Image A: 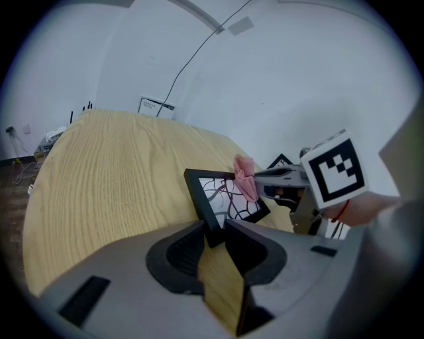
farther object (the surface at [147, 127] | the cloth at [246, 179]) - the surface at [147, 127]
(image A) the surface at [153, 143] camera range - 17.9 cm
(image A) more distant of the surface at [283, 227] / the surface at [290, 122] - the surface at [290, 122]
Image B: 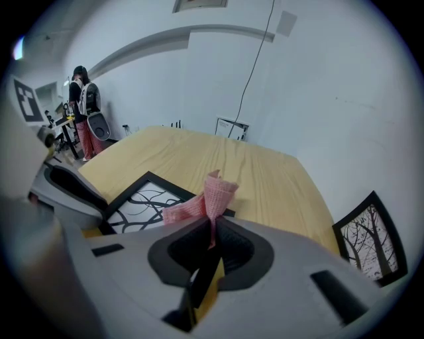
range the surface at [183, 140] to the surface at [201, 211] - 23.4 cm
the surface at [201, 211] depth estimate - 10.8 cm
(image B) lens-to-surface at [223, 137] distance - 34.2 cm
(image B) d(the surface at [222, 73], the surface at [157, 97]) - 73.7 cm
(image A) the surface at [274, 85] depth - 34.7 cm
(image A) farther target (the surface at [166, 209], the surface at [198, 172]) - the surface at [198, 172]
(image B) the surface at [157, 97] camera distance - 89.3 cm
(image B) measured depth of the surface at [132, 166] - 17.6 cm
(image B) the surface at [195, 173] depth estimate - 18.6 cm
